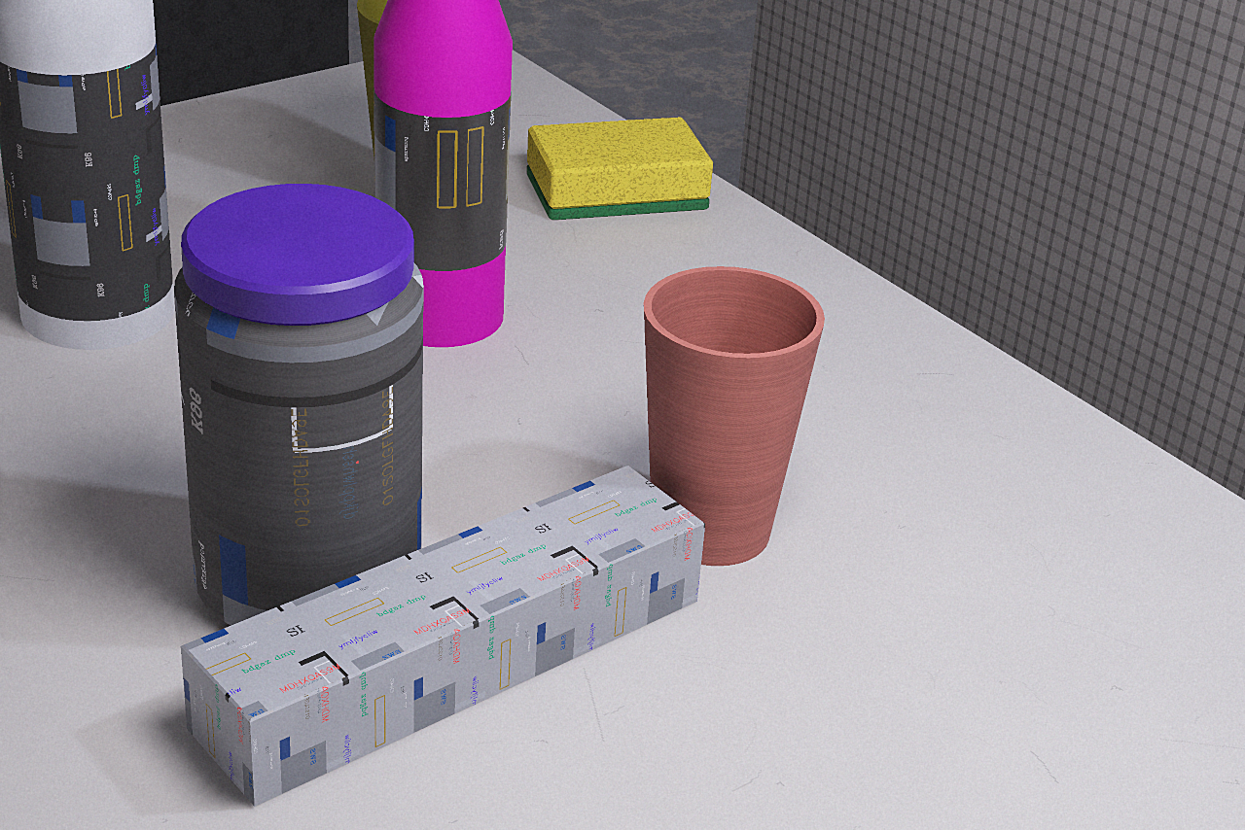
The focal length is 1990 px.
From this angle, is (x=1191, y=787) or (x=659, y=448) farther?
(x=659, y=448)

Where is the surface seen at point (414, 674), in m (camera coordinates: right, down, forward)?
(-0.071, 0.089, 0.680)

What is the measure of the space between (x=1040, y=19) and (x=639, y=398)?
435 millimetres

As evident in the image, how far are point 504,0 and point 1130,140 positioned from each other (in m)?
2.262

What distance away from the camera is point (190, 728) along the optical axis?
0.686 metres

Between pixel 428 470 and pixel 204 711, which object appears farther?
pixel 428 470

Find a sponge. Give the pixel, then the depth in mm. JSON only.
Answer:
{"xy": [618, 168], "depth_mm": 1018}

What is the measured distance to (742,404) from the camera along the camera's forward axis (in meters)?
0.736

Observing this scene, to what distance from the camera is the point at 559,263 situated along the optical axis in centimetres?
98.6

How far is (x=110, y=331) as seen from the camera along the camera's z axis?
35.05 inches

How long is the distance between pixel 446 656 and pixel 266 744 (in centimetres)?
7.1

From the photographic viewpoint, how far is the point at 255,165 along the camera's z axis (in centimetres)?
105.6

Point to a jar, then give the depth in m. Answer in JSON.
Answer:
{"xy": [299, 392], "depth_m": 0.665}

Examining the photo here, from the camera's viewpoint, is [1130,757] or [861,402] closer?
[1130,757]

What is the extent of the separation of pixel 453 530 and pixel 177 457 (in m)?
0.125

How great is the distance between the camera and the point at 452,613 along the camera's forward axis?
2.265ft

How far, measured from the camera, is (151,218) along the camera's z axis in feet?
2.881

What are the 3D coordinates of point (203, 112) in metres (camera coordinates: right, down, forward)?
(-0.233, -0.169, 1.108)

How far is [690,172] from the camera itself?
1029mm
